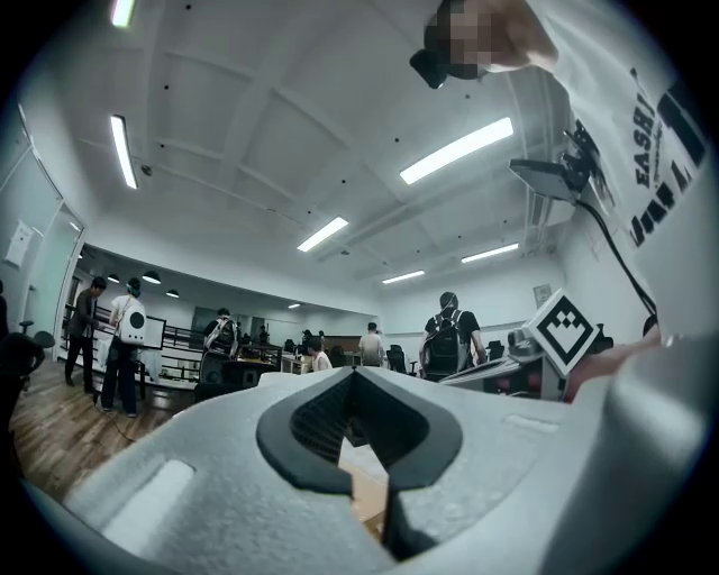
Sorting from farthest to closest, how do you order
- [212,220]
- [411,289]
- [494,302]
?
[411,289] → [494,302] → [212,220]

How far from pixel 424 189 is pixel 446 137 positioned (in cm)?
88.4

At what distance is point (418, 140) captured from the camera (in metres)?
1.778

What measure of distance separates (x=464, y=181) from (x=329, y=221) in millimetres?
2215

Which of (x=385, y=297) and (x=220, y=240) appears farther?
(x=385, y=297)

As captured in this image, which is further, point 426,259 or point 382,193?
point 426,259

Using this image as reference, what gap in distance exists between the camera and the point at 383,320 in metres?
5.904

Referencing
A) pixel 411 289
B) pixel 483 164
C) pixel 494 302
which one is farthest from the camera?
pixel 411 289

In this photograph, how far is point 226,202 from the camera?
2.687 m

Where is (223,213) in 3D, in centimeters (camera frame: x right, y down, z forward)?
(-282.7, -152.6, 292.4)

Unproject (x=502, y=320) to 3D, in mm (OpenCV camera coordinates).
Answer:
(3757, 907, 3486)

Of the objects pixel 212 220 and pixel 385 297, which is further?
pixel 385 297

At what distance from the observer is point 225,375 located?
0.650 metres

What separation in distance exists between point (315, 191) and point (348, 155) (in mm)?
900

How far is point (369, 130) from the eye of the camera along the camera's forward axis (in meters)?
1.724

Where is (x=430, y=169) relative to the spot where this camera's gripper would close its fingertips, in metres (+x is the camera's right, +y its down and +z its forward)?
(0.747, -1.222, 1.314)

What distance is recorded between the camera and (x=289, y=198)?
2.809 metres

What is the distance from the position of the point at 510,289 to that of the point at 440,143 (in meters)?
3.896

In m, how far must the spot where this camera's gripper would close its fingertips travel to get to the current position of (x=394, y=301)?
5.826

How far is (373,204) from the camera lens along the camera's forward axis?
292.0 centimetres

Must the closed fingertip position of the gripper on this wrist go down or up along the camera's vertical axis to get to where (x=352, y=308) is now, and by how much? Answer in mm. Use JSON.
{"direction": "down", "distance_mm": 663}

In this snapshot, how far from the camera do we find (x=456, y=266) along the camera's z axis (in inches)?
169.61

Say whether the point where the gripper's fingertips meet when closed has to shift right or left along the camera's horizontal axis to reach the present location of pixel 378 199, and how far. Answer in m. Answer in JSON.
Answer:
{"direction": "right", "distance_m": 0.391}

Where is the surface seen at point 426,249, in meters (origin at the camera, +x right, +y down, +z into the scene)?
(1.794, -0.898, 4.064)

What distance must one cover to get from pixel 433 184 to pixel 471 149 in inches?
49.85

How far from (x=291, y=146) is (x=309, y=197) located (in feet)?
3.176

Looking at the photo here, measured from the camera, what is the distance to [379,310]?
6.102m
